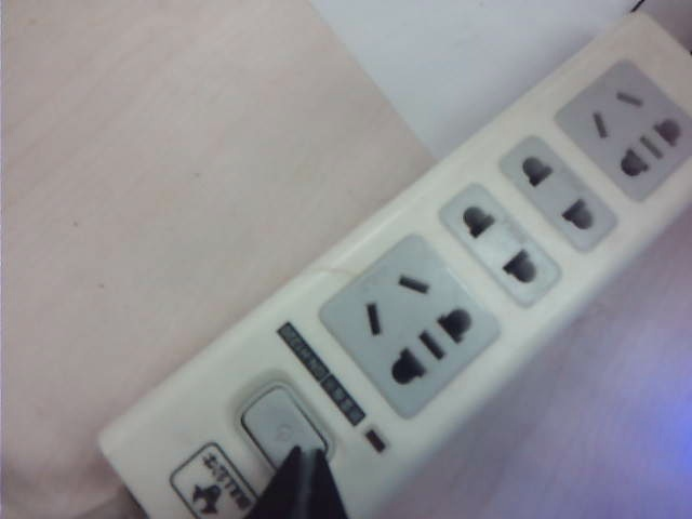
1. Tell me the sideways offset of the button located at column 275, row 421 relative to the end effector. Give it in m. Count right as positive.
-0.009
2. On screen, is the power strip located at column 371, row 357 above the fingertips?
yes
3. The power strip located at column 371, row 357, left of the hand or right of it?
right
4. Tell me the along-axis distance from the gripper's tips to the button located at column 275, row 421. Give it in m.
0.016
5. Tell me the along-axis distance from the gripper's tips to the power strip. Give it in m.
0.029
